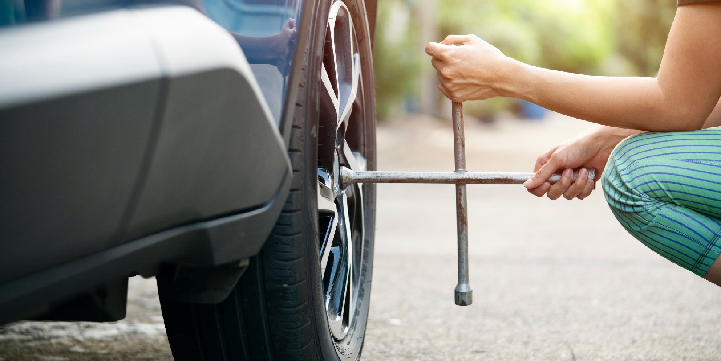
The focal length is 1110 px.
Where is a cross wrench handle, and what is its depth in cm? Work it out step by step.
Position in the image: (460, 210)
Endpoints: (458, 103), (463, 305)
Apparent span = √((463 - 458)² + (305 - 103)²) = 202 px
True span ≈ 27.1 cm
Depth = focal length × true span / apparent span = 1110 × 27.1 / 202 = 148.9 cm
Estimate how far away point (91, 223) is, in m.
1.00
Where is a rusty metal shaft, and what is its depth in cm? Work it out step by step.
Position in the image: (460, 193)
Endpoints: (342, 167), (595, 178)
Apparent span = √((595 - 342)² + (178 - 167)²) = 253 px
True span ≈ 33.9 cm
Depth = focal length × true span / apparent span = 1110 × 33.9 / 253 = 148.7 cm
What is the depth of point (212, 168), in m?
1.07
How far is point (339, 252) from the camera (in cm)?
151.6
